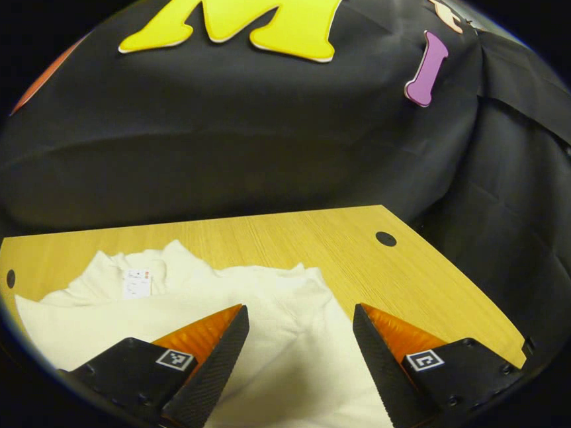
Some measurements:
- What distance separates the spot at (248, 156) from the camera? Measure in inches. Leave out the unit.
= 13.8
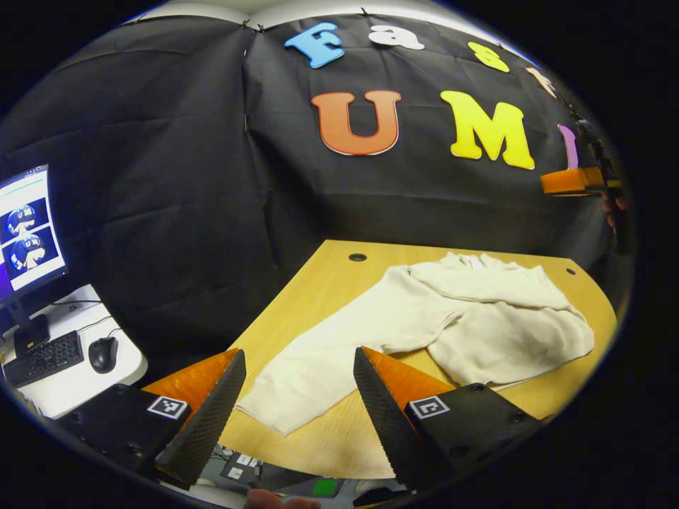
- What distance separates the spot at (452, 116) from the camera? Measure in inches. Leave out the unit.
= 21.4
